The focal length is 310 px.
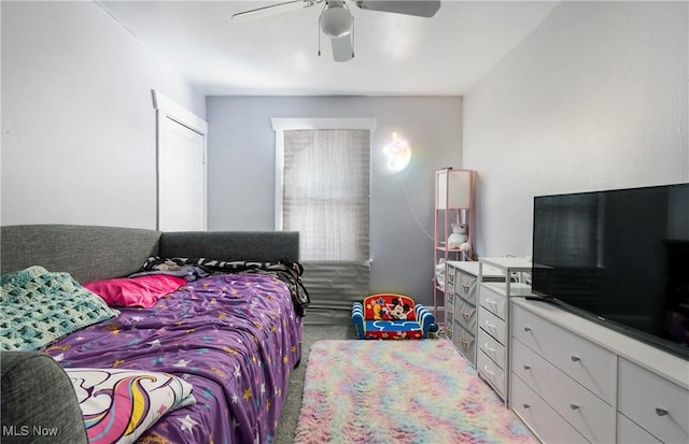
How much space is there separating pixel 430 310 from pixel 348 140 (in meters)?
2.11

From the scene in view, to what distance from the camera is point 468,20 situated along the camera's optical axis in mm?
2113

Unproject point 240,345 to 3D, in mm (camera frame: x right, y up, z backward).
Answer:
(-384, -458, -1160)

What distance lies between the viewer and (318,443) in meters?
1.50

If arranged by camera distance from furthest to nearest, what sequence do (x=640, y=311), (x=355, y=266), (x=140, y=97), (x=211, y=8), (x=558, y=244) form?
(x=355, y=266), (x=140, y=97), (x=211, y=8), (x=558, y=244), (x=640, y=311)

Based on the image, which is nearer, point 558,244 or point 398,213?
point 558,244

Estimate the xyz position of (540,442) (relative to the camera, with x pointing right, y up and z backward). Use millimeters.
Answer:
(921, -1034, -1471)

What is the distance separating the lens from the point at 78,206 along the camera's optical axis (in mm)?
1847

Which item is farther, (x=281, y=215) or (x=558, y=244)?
(x=281, y=215)

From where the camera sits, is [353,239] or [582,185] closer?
[582,185]

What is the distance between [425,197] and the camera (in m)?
3.53

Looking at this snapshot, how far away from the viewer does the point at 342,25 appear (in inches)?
61.1

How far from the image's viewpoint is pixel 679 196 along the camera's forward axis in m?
1.01

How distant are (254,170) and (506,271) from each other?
2.78 meters

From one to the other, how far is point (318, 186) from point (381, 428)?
246cm

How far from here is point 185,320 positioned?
4.45ft

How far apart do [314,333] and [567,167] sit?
2459 millimetres

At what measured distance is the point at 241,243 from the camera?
2.66m

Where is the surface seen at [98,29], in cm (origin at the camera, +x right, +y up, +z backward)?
(-155, 121, -198)

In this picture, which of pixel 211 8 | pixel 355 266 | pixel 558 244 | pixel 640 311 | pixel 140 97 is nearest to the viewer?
pixel 640 311

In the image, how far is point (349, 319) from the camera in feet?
11.2

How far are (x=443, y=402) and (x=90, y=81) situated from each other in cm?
286

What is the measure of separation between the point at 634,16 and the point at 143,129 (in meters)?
3.07
